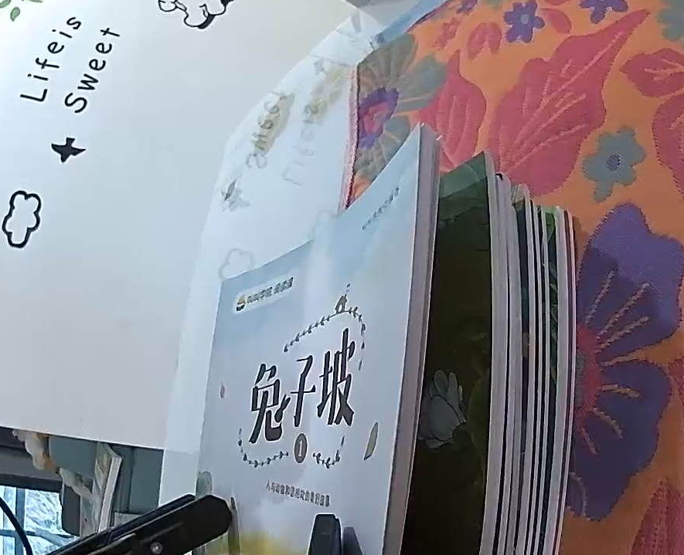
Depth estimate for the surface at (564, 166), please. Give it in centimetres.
17.4 cm.
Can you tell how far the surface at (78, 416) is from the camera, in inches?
45.5 in.
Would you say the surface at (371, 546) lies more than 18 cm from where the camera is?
No.
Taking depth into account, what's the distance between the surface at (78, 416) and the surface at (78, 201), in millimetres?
645 mm.
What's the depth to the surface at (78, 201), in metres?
1.298 m.
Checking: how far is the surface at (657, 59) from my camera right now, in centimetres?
14.9 cm.
